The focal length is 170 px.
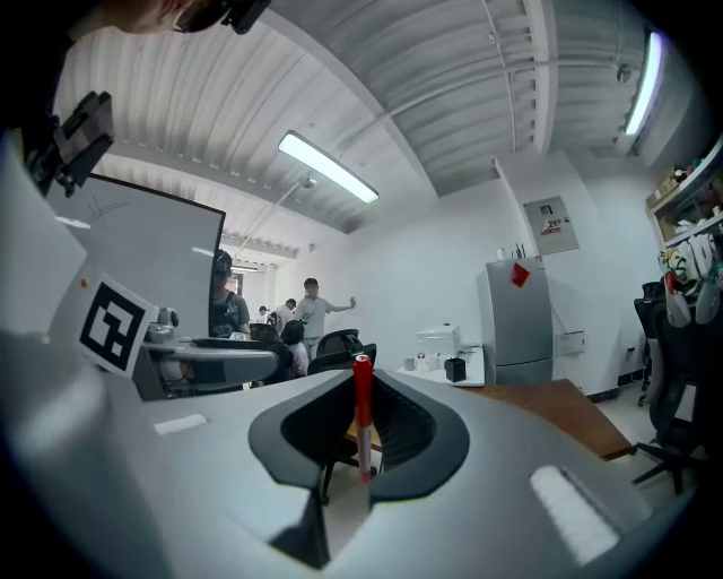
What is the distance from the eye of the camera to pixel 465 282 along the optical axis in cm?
176.4

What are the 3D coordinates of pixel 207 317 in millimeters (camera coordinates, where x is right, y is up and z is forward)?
(-633, -122, 548)

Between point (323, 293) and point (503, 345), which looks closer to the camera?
point (503, 345)

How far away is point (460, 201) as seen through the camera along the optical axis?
72.33 inches

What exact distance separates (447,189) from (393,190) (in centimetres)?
73.6

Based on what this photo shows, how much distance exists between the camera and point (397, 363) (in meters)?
2.215

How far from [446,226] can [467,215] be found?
0.284 meters

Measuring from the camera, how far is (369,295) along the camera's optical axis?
102.49 inches

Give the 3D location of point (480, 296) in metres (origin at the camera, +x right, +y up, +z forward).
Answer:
(1.162, -0.095, 1.488)

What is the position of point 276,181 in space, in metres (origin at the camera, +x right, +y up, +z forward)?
(-1.080, 1.319, 1.798)

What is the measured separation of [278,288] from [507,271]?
5.009 meters

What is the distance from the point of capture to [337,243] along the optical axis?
10.480 ft

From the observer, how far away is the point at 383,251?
2.504 m

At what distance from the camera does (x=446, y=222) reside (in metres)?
1.941

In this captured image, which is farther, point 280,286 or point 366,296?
point 280,286

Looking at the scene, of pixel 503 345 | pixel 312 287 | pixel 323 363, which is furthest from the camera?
pixel 312 287

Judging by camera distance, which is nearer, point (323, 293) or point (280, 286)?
point (323, 293)

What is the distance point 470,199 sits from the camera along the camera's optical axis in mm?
1760

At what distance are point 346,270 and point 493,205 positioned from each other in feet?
7.778

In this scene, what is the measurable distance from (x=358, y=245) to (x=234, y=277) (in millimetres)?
3794

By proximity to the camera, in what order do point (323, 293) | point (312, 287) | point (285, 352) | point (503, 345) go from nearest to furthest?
point (503, 345)
point (285, 352)
point (312, 287)
point (323, 293)

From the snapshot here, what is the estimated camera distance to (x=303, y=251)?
3.929 metres

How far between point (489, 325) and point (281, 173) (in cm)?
266.1
